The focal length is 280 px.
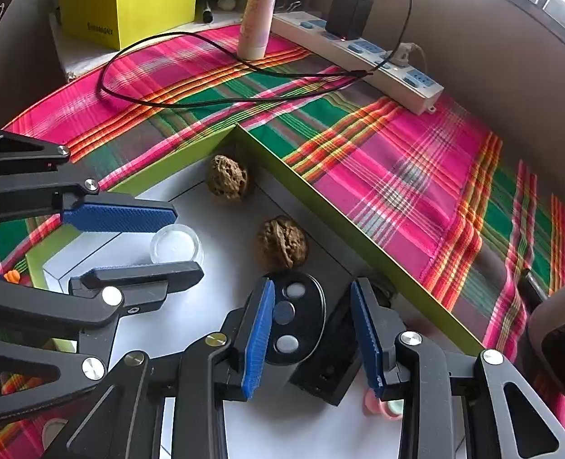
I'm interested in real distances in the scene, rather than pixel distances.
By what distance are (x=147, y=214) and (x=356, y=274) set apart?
113mm

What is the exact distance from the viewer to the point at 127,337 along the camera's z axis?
120mm

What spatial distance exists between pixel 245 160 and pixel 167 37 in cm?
27.9

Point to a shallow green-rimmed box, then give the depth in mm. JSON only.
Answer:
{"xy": [331, 211], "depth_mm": 139}

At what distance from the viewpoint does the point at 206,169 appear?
169mm

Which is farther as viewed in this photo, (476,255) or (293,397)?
(476,255)

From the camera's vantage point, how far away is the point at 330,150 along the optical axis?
20.6cm

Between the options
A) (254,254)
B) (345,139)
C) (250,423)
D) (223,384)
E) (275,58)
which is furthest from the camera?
(275,58)

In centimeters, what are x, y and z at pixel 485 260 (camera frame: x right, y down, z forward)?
(15.6, 2.7, 17.4)

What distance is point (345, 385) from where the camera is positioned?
0.356ft

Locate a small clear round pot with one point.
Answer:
(175,246)

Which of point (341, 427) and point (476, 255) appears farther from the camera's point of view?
point (476, 255)

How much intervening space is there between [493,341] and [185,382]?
7.71 inches

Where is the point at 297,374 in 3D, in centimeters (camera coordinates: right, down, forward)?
(0.5, 6.5, 11.2)

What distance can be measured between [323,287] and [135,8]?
1.273 ft

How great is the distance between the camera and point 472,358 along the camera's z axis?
0.066 metres

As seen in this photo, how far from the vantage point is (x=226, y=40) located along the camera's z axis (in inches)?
11.62

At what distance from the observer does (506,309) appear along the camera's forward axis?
157 millimetres

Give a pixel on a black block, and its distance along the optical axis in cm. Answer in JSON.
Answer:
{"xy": [330, 361], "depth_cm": 11.2}

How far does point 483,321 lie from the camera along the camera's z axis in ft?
0.499
